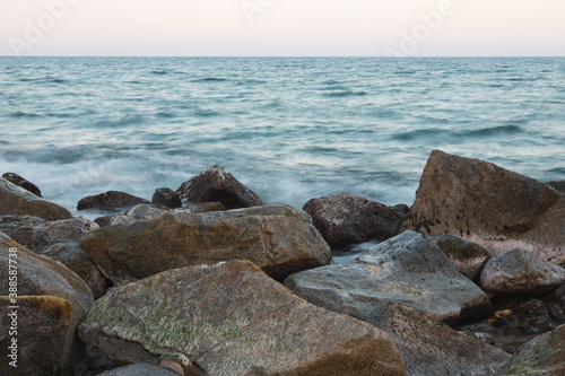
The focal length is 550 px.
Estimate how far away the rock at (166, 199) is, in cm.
710.5
